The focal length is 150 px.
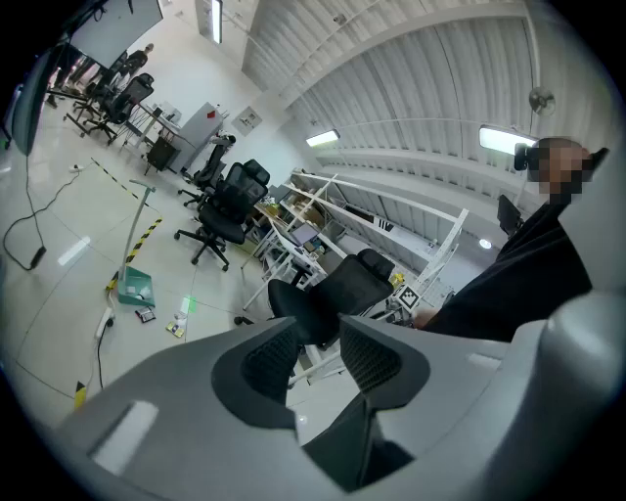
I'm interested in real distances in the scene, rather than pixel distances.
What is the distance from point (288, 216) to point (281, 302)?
268.4 cm

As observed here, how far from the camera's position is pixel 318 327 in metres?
0.925

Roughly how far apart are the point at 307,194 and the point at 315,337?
2.424 metres

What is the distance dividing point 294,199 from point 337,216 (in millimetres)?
1124

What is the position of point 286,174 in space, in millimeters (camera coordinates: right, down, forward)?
(-794, -2066, 3824)

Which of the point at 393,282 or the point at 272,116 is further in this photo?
the point at 272,116

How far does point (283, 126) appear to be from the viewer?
10.341 feet

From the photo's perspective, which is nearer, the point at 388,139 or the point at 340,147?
the point at 388,139

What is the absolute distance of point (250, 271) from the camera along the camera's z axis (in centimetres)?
196.1

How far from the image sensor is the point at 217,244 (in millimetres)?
1618

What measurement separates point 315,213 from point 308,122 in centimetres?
253.3

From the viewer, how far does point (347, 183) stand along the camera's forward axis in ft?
6.940

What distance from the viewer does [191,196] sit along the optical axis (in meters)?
2.146

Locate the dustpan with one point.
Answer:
(136, 287)

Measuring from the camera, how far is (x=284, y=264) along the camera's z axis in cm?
124.3

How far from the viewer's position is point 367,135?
219.4cm

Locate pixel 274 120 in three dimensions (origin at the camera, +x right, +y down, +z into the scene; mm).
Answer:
(-1014, -3229, 2968)

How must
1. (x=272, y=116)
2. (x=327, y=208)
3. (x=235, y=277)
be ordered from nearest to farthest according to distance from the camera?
(x=235, y=277), (x=327, y=208), (x=272, y=116)
